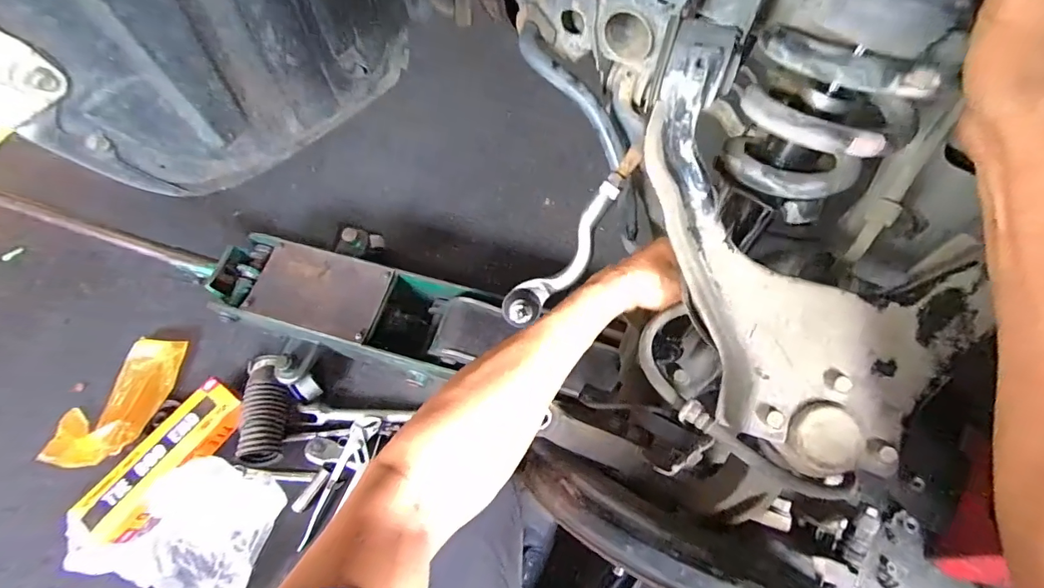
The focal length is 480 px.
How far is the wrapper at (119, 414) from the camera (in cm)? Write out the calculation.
Opposite edges: (186, 340), (60, 467)
Real size ≈ 31.8 cm
Apparent size = √((186 - 60)² + (467 - 340)²) = 179 px
Depth = focal length × real size / apparent size = 480 × 31.8 / 179 = 85.3 cm
